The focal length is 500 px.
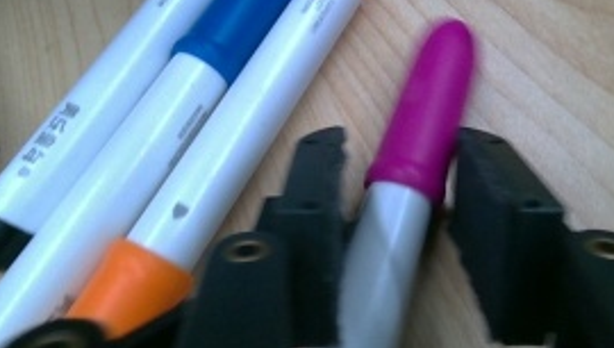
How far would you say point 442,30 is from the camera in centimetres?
10.4

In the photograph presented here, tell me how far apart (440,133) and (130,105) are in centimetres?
6.9

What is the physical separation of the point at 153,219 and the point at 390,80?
65 millimetres

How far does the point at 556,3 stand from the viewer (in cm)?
12.9

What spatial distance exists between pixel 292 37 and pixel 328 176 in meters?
0.049

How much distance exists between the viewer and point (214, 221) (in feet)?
0.335

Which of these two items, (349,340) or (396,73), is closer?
(349,340)

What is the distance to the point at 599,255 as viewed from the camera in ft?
0.199

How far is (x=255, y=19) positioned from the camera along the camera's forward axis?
0.118m

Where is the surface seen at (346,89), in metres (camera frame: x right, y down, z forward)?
(0.010, -0.021, 0.124)

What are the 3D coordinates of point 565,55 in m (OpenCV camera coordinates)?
(0.068, -0.031, 0.122)

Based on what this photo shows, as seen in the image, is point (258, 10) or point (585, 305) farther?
point (258, 10)

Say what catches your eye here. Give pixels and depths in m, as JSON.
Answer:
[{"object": "magenta-capped marker", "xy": [435, 101], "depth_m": 0.091}]

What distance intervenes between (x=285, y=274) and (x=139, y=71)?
72mm

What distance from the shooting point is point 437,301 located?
0.102m

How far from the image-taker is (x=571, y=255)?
6.2cm

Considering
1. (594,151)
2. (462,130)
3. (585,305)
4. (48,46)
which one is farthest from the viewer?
(48,46)

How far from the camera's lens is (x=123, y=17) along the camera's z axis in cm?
14.0
